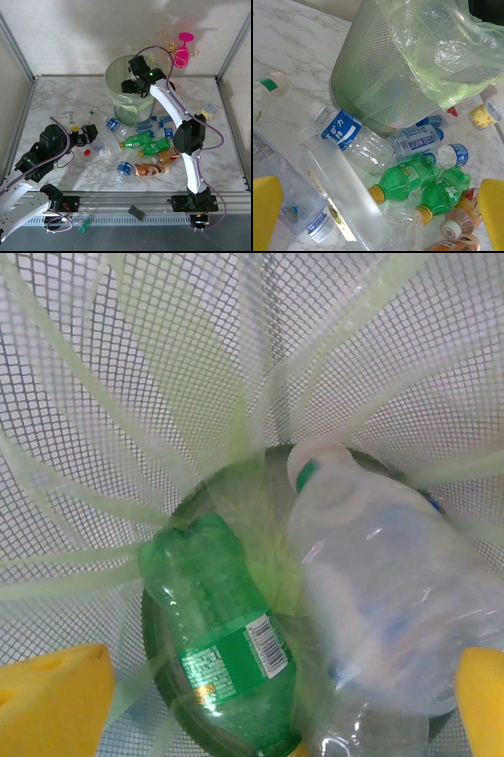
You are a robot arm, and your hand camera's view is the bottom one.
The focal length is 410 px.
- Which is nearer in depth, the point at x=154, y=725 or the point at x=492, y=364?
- The point at x=492, y=364.
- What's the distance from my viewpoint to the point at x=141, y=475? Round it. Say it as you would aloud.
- Twenty-one centimetres.
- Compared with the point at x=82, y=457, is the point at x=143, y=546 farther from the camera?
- Yes.
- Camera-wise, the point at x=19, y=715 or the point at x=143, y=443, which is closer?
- The point at x=19, y=715.
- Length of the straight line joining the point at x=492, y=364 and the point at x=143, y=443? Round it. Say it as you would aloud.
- Fourteen centimetres.
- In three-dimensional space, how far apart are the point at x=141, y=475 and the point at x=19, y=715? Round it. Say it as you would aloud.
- Fifteen centimetres.
